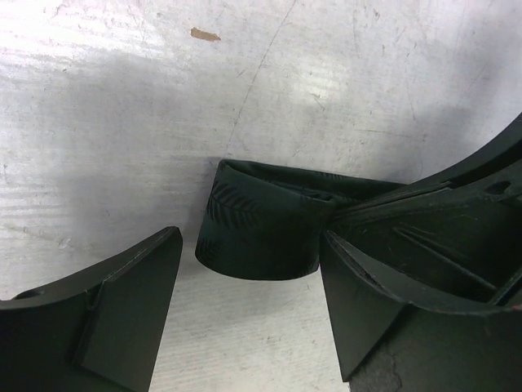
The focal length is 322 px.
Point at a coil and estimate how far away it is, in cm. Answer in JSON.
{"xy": [257, 232], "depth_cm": 13.6}
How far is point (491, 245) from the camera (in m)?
0.137
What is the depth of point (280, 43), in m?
0.146
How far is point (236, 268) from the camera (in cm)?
14.0
